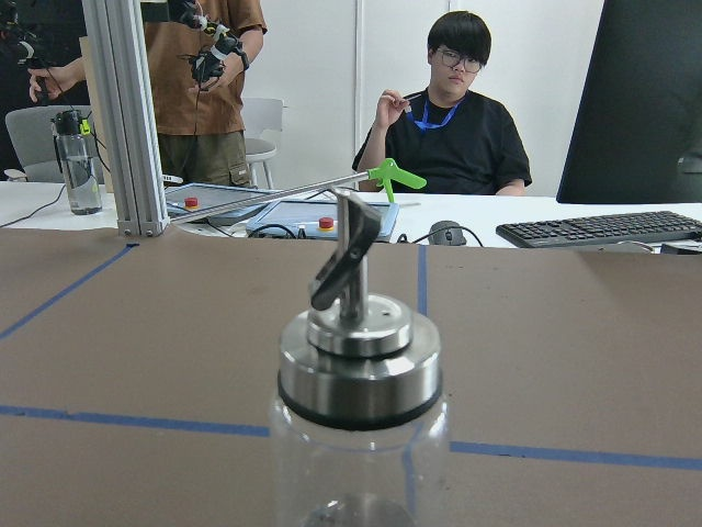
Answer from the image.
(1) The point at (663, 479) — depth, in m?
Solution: 0.320
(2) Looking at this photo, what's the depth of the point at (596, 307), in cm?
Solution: 54.1
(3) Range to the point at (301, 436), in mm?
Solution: 149
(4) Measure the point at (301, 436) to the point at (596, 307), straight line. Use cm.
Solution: 47.9
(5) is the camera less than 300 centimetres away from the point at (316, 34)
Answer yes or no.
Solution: yes
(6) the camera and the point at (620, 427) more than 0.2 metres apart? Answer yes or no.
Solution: yes
